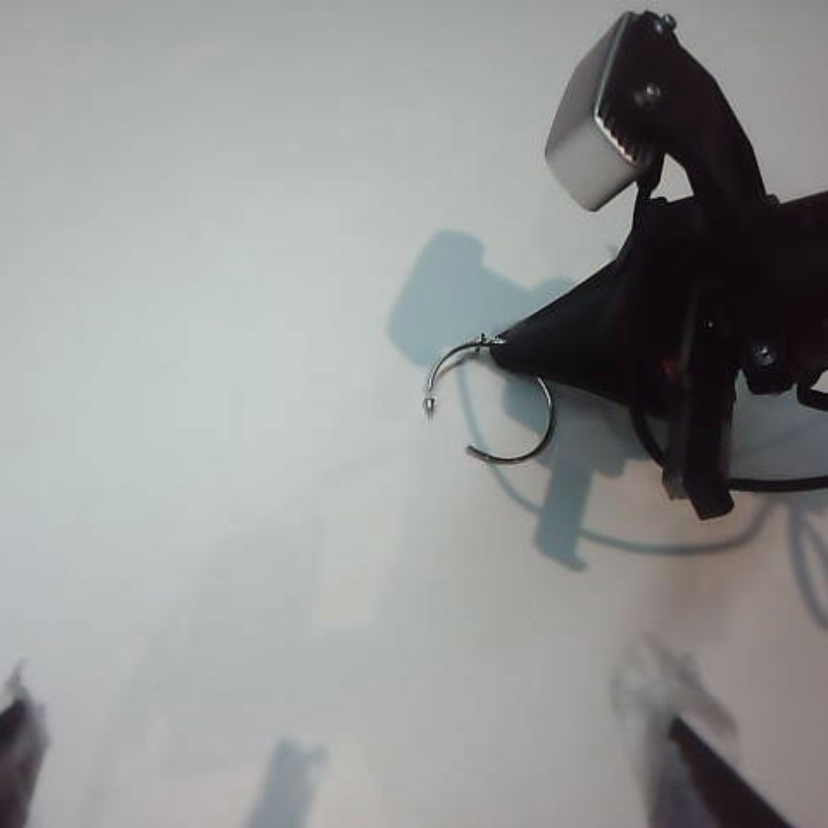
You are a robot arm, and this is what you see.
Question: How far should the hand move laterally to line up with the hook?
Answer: Right: 3.8 cm.

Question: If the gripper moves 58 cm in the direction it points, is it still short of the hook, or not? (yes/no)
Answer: No.

